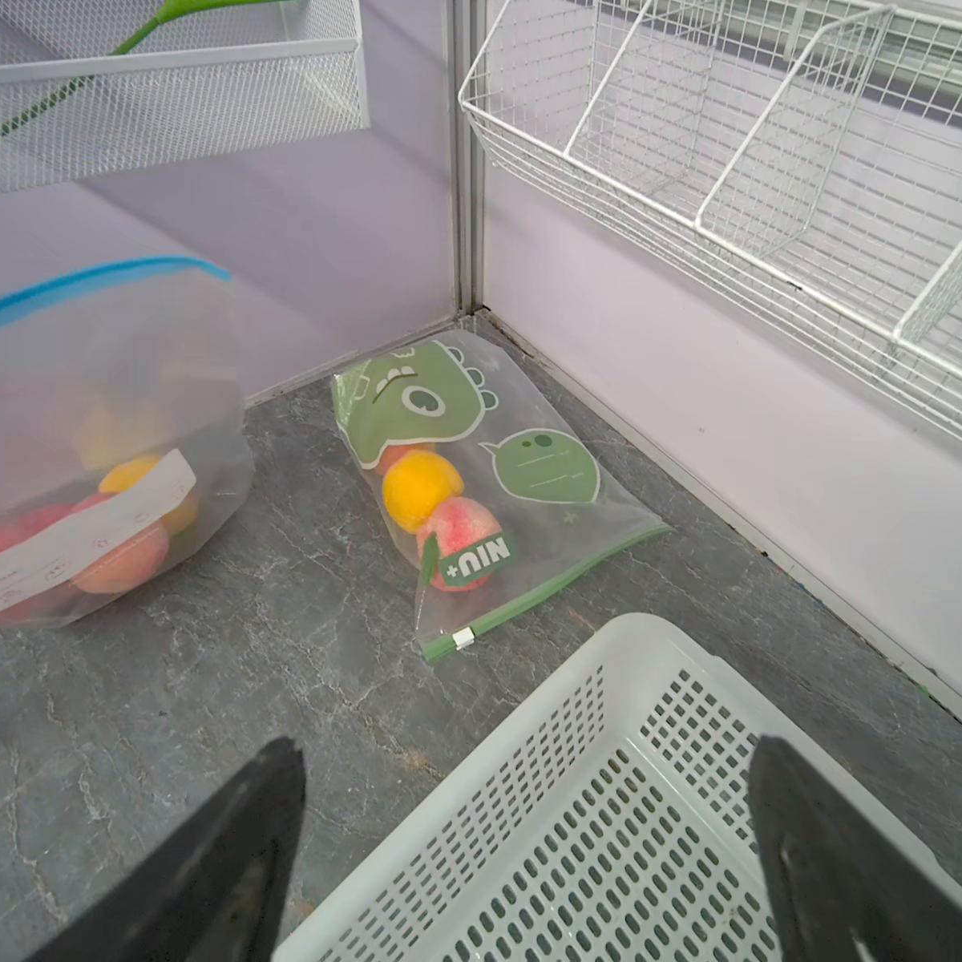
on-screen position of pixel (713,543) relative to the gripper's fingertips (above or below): Above
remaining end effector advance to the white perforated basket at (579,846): 0.157 m
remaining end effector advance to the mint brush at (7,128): 0.292 m
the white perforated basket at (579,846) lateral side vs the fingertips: Right
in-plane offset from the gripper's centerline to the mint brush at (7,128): Left by 0.299 m, up by 0.112 m
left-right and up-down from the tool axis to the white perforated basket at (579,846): Right by 0.037 m, down by 0.290 m
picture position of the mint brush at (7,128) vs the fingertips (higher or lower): Higher
